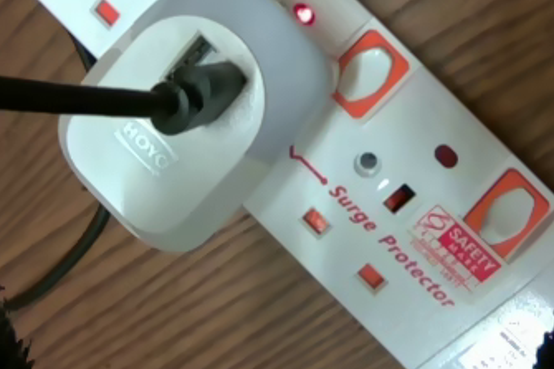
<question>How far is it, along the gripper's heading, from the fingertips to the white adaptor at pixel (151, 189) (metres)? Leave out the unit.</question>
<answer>0.036</answer>
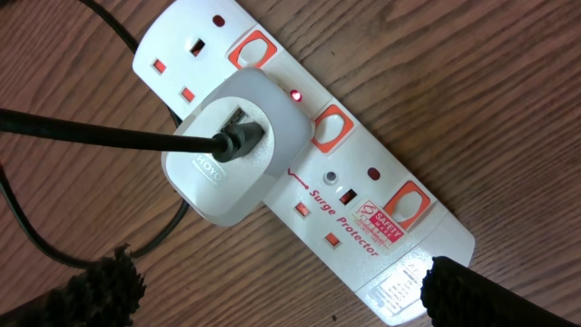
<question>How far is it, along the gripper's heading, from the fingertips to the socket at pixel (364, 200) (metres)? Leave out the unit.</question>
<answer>0.053</answer>
